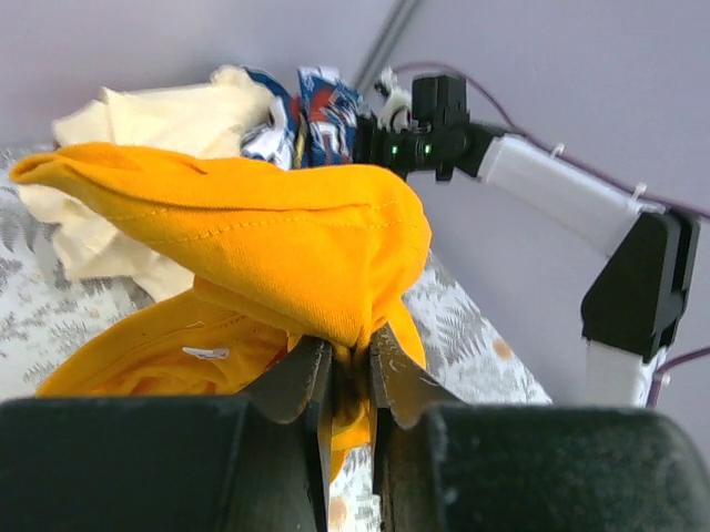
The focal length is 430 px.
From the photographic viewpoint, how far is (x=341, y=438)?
12.4cm

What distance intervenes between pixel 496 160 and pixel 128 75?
47.9 cm

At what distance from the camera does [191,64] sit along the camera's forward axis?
0.601 meters

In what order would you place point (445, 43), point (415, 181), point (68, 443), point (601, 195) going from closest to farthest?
point (68, 443) < point (601, 195) < point (445, 43) < point (415, 181)

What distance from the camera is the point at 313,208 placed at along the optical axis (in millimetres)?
112

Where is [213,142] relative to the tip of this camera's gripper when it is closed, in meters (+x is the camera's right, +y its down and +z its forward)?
(-0.152, -0.157, 0.314)

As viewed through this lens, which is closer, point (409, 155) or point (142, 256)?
point (142, 256)

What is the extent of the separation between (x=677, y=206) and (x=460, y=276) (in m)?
0.487

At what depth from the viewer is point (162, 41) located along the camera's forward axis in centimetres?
54.8

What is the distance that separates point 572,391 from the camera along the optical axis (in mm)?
773

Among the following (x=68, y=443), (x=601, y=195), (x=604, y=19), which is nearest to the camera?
(x=68, y=443)

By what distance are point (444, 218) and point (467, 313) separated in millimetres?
189

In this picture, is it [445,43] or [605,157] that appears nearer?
[605,157]

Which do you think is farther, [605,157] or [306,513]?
[605,157]

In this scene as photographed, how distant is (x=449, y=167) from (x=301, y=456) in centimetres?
50.2

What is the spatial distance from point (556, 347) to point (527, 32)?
1.708ft

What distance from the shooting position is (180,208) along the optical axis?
102 millimetres

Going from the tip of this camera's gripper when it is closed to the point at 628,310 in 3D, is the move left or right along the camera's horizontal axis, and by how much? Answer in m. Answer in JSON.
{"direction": "right", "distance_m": 0.240}

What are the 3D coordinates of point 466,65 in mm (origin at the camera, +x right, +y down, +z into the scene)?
(184, -343, 722)

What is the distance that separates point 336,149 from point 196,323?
40.8 centimetres

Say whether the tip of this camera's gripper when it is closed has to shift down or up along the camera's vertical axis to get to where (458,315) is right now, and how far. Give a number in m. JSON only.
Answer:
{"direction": "down", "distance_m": 0.061}

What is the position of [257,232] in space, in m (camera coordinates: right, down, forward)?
(-0.024, -0.009, 0.106)

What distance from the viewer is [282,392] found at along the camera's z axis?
81 mm

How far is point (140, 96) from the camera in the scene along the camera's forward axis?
1.469 feet

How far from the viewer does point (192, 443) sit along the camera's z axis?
0.105 feet

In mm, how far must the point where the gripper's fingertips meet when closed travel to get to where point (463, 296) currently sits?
679

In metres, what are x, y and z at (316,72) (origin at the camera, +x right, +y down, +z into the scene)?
(-0.051, -0.253, 0.552)
